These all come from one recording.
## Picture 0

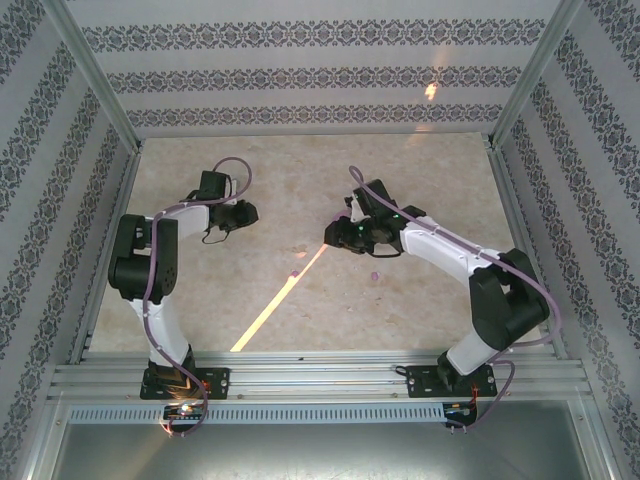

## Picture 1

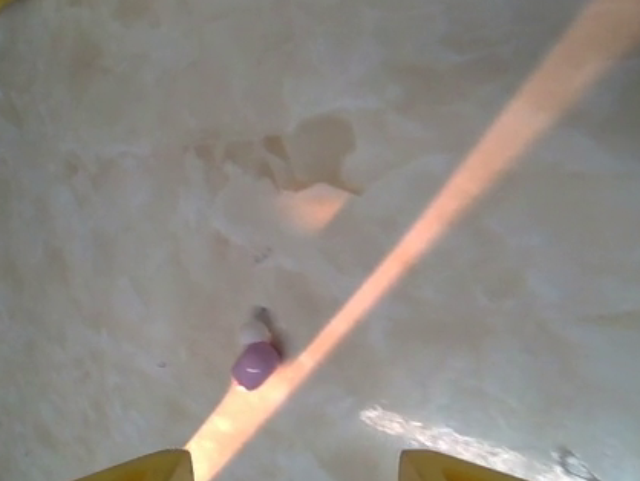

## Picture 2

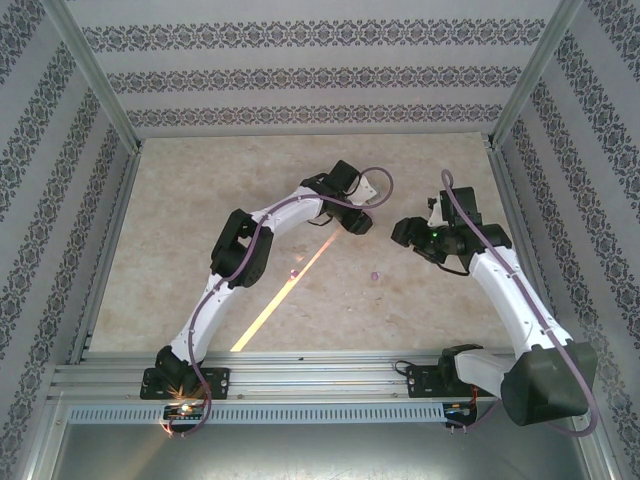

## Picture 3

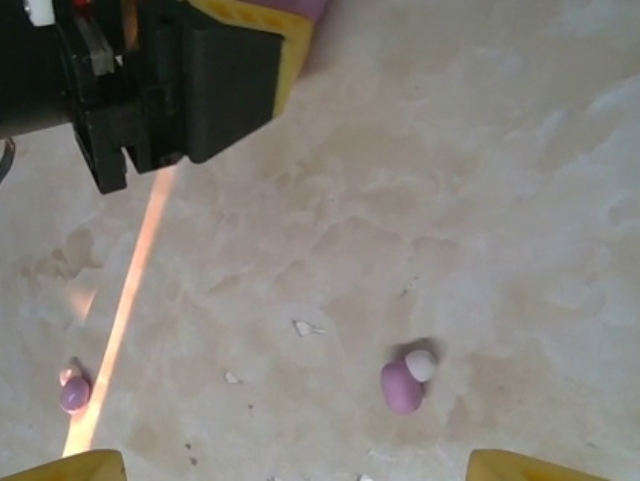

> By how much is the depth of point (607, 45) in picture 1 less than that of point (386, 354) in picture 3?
9.6 cm
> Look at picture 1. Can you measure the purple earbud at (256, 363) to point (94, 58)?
16.3 cm
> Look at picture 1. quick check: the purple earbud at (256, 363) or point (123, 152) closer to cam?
The purple earbud at (256, 363)
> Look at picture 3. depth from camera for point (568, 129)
21.4 cm
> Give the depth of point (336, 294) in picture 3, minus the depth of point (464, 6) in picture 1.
8.7 cm
